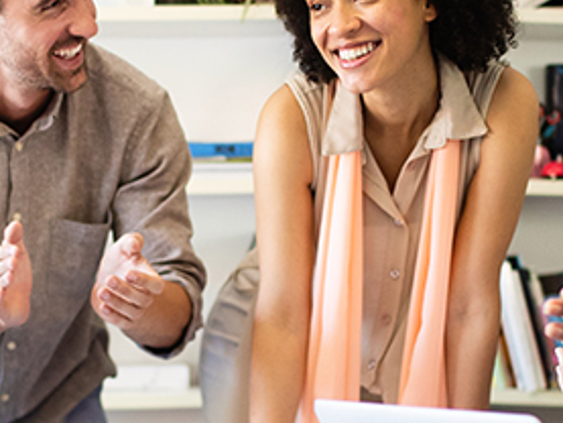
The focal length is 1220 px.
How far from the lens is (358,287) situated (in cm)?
202

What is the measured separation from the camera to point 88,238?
2123mm

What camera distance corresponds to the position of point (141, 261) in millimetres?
1842

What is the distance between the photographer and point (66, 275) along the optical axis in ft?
6.95

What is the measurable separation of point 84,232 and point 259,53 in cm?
118

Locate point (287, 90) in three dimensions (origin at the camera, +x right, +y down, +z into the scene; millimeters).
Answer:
(12, -198, 2026)

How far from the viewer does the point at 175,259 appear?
2061mm

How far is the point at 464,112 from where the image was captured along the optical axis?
6.59 ft

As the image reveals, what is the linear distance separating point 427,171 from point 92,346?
0.69m

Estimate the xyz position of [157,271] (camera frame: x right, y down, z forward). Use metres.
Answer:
(-0.20, 0.10, 2.04)

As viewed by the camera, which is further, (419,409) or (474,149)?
(474,149)

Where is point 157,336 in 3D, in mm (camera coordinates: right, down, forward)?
(-194, 199, 1971)

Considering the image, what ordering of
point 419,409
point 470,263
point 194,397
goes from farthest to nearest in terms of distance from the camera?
point 194,397, point 470,263, point 419,409

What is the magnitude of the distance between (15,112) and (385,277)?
2.26 feet

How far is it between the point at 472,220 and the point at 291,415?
0.43 metres

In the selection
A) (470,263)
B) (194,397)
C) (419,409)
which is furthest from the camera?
(194,397)

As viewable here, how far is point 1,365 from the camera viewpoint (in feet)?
6.81

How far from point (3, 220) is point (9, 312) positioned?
376 millimetres

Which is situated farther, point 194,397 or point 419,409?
point 194,397

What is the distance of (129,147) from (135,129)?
34 mm

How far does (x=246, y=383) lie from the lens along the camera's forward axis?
2.19m

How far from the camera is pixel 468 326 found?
1.95 metres

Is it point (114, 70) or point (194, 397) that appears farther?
point (194, 397)
